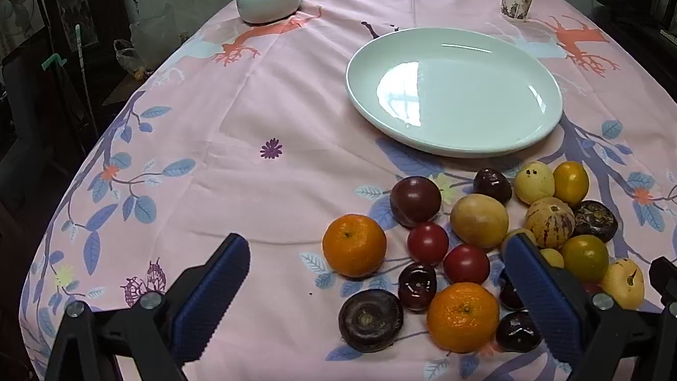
For the slowest grab of the empty white plate at (454,90), should the gripper parked at the left or right edge of the picture be used?
=> left
Is the tan round fruit at (478,221) neither left of the centre nor in the exact middle of the photo?
=> yes
Would pulling the tan round fruit at (478,221) to the left bring it closer to the centre of the photo?
=> yes
To slide the pale yellow fruit at (623,283) horizontally in the image until it touches the orange mandarin at (354,245), which way does the pale yellow fruit at (623,283) move, left or right?
=> left
If you cut the photo vertically between the pale yellow fruit at (623,283) and the orange mandarin at (354,245), would the orange mandarin at (354,245) be on the right-hand piece?
=> no
